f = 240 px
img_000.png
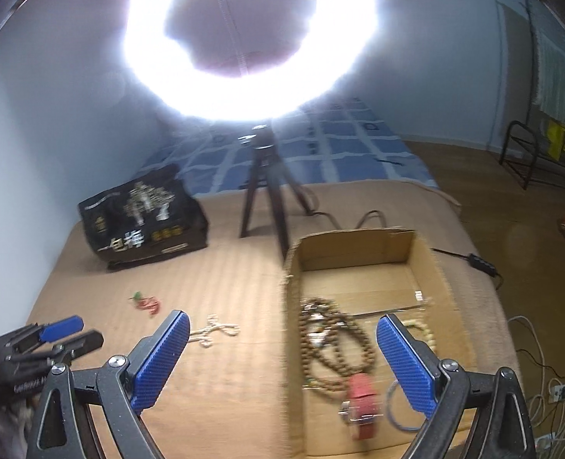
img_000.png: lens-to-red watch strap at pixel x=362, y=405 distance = 140 mm
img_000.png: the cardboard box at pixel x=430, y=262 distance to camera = 243 mm
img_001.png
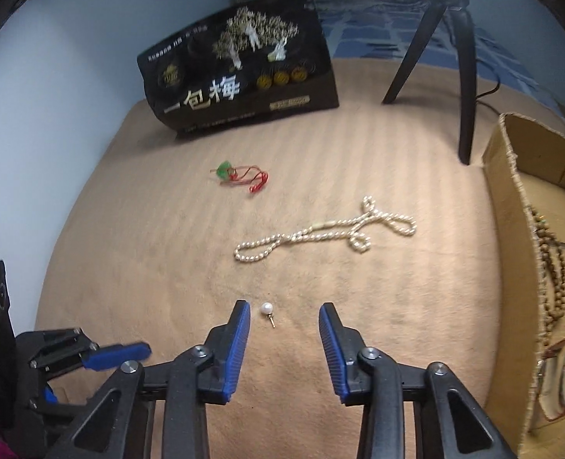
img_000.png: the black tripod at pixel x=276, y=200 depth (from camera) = 306 mm
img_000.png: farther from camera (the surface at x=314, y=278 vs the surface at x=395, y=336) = the surface at x=314, y=278
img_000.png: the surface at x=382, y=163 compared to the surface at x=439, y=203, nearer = the surface at x=439, y=203
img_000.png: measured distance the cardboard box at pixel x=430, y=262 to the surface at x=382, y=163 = 385 mm
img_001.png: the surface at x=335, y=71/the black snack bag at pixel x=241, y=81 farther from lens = the surface at x=335, y=71
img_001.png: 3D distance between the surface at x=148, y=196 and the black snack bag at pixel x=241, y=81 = 185 mm
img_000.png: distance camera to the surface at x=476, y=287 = 260 mm
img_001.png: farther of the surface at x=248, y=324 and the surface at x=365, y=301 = the surface at x=365, y=301
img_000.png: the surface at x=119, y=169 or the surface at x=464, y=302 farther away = the surface at x=119, y=169
